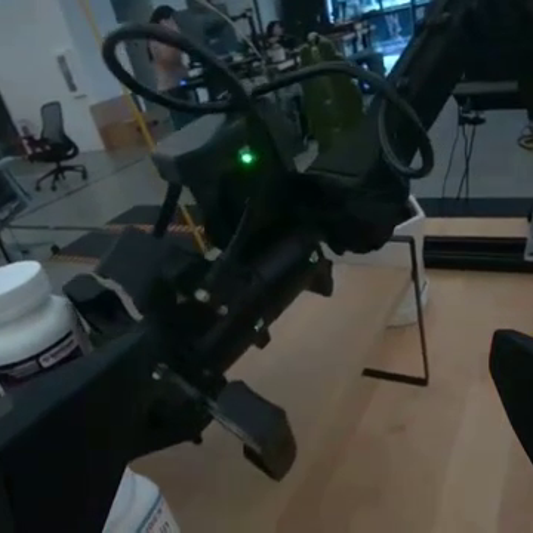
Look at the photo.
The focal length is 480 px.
Along the tool axis, the bottle at (30, 338) sits beyond the tool tip by 16.1 cm.
Aligning the TCP with the bottle at (30, 338) requires a shift to the left.
